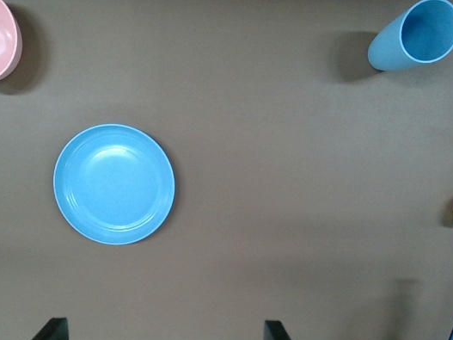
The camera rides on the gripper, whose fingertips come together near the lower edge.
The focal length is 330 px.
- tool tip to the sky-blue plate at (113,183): 42.5 cm
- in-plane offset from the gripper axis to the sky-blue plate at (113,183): left: 11.7 cm, up: 5.3 cm
